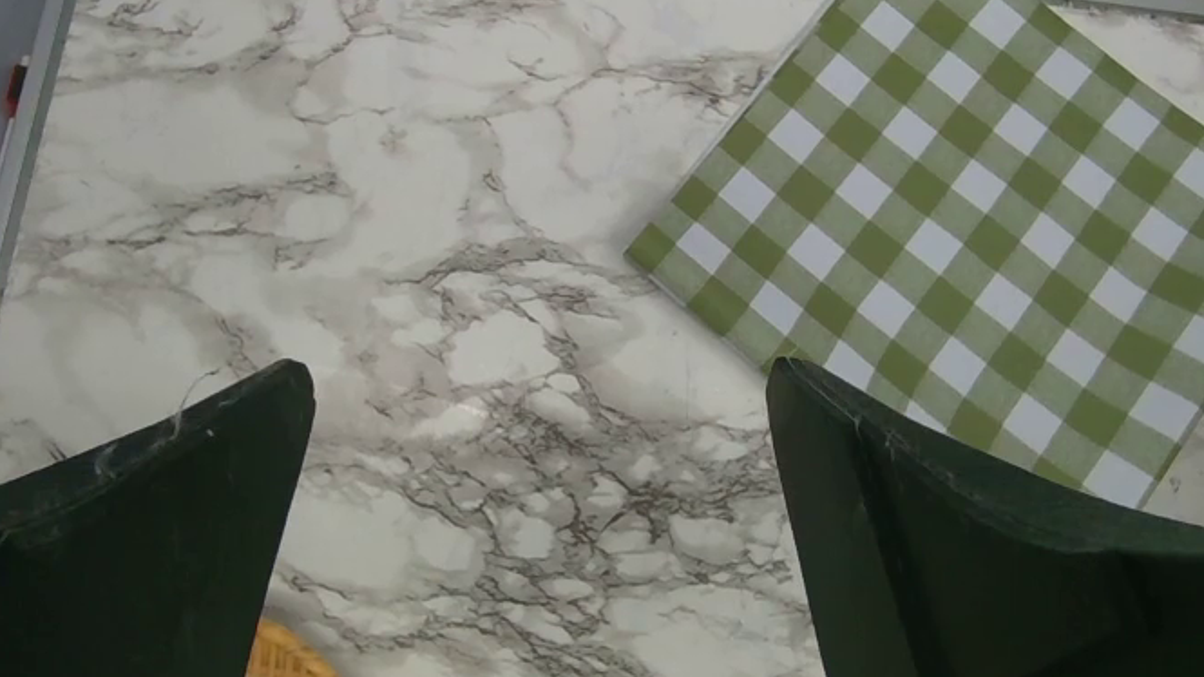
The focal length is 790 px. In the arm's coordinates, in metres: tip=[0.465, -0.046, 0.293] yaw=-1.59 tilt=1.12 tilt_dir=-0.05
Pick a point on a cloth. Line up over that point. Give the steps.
Cloth: pixel (960, 223)
Where the gripper would land: (523, 438)
Error right in the image ≈ 0.250 m
Error up in the image ≈ 0.121 m
Image right, in the arm's axes = (cos(yaw), sin(yaw)) = (cos(-1.59), sin(-1.59)) = (-0.019, -1.000)
Image up, in the arm's axes = (-sin(yaw), cos(yaw)) = (1.000, -0.019)
Move = error right × image right + error up × image up = 0.250 × (-0.019, -1.000) + 0.121 × (1.000, -0.019) = (0.116, -0.252) m
Goal = tip + move = (0.465, -0.046) + (0.116, -0.252) = (0.581, -0.298) m
Length of the move = √(0.116² + (-0.252)²) = 0.277 m
Lined up before moving (within 0.02 m)? 0.277 ≥ 0.02, so no
